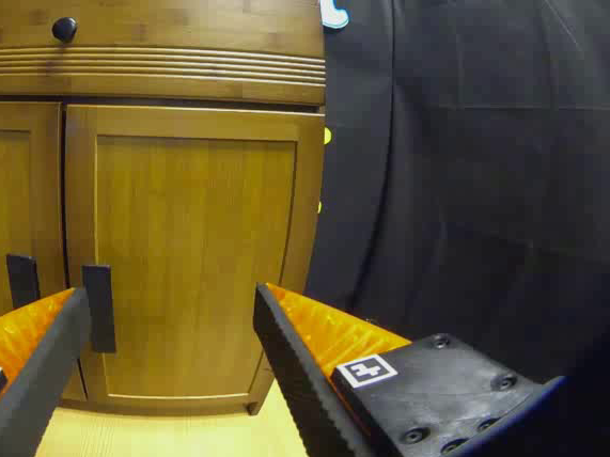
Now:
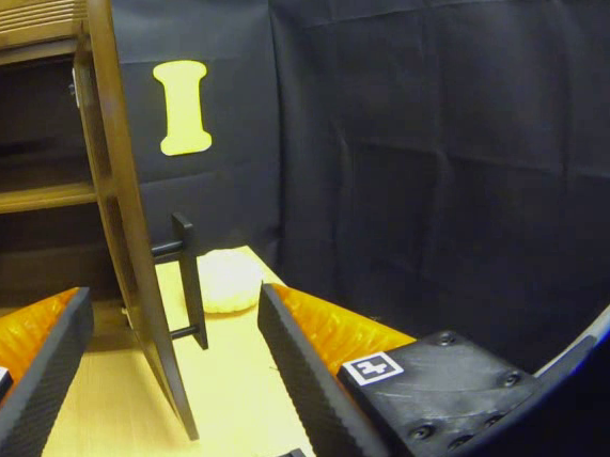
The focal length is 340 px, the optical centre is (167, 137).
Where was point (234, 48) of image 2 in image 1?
[357, 118]
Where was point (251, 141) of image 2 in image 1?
[353, 212]
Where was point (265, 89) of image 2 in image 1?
[376, 160]
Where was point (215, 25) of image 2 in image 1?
[343, 90]
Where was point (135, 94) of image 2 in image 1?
hidden
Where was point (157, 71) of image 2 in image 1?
hidden
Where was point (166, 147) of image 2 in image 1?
hidden
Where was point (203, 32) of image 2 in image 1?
[333, 94]
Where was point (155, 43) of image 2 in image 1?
hidden
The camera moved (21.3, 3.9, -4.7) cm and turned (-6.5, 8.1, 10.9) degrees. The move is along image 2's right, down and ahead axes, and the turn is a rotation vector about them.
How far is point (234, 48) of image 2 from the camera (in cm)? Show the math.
Same point in image 1: (357, 118)
Lens distortion: too large to triangulate
Estimated depth ≈ 107.1 cm
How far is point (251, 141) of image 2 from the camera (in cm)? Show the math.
Same point in image 1: (353, 212)
Lens distortion: too large to triangulate
Estimated depth ≈ 113.4 cm
